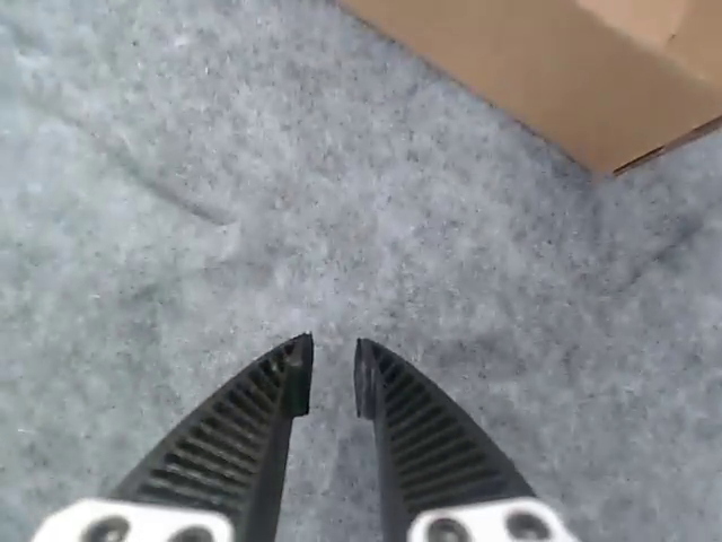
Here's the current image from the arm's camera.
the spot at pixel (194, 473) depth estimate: 0.085m.
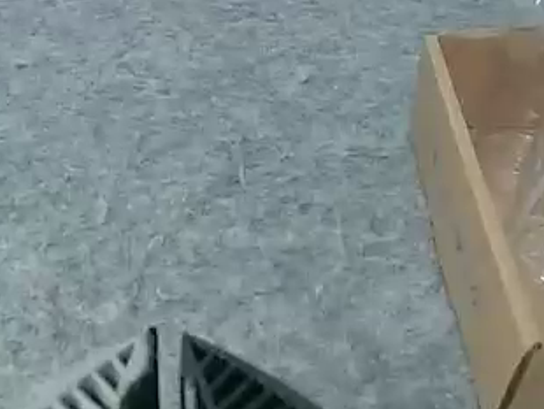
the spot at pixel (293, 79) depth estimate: 0.430m.
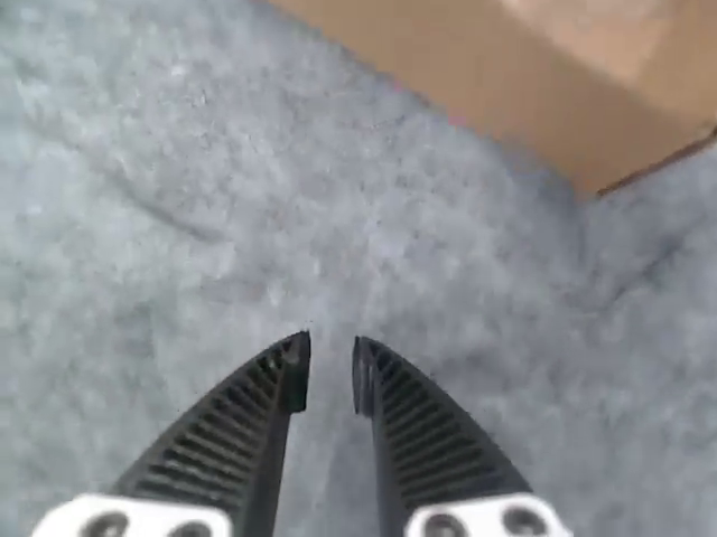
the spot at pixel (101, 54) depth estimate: 0.158m.
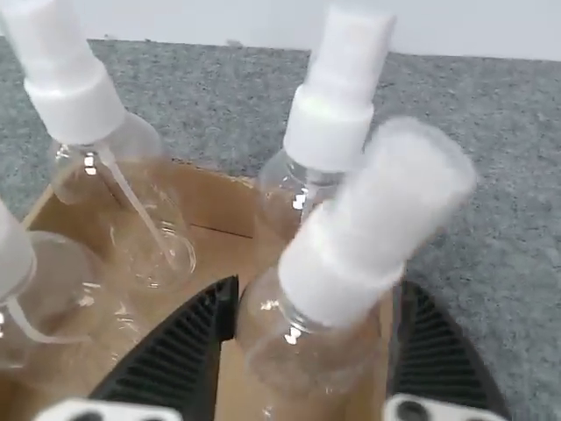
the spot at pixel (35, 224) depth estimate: 0.187m.
